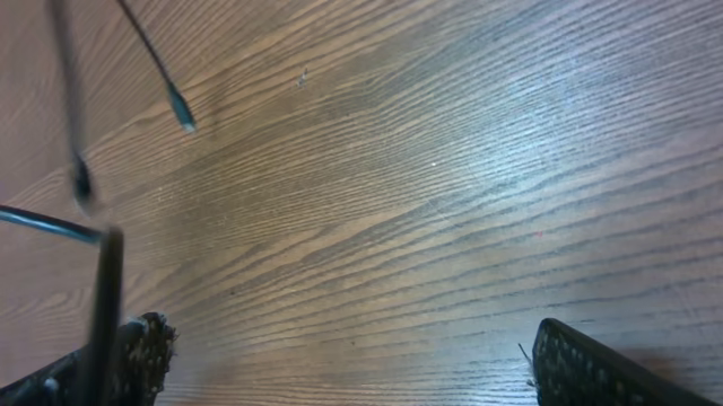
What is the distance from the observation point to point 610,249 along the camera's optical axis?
18.7 cm

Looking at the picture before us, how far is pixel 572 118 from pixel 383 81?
0.377 feet

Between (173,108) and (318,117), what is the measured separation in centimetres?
17.4

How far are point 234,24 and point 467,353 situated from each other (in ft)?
1.019

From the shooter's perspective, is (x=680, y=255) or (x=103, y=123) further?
(x=103, y=123)

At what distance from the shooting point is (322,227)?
10.83 inches

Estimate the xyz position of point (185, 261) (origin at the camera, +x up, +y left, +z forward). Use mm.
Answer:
(-59, 169, 358)

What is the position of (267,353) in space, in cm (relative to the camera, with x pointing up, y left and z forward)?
(-13.0, 7.8, 31.1)

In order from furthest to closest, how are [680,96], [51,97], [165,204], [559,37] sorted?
[51,97]
[165,204]
[559,37]
[680,96]

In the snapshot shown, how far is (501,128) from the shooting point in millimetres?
210

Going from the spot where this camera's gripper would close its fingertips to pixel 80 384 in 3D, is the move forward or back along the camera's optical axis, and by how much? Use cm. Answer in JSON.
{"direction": "back", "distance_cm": 3.2}

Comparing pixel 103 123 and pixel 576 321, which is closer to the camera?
pixel 576 321

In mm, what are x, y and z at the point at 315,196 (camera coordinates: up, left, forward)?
(3, 32, 277)

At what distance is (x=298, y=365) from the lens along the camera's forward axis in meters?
0.294

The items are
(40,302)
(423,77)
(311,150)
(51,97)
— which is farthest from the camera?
(40,302)

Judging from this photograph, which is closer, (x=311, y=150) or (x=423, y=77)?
(x=423, y=77)

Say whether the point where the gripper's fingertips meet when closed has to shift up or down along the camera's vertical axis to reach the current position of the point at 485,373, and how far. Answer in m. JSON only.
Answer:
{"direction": "down", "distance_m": 0.070}

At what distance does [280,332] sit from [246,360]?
0.053 metres

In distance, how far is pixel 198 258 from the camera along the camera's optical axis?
0.348 meters

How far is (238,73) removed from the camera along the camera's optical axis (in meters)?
0.309

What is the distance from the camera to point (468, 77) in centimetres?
21.7

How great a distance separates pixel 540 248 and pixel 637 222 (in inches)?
1.83

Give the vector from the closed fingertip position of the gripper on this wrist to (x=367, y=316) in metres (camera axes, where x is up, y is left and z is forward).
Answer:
(-0.047, -0.007, 0.166)

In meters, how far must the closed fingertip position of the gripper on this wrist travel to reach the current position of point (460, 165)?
0.153

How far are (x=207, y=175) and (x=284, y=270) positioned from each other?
0.388 ft

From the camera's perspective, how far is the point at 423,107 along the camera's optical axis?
231 millimetres

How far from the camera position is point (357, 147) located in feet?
0.841
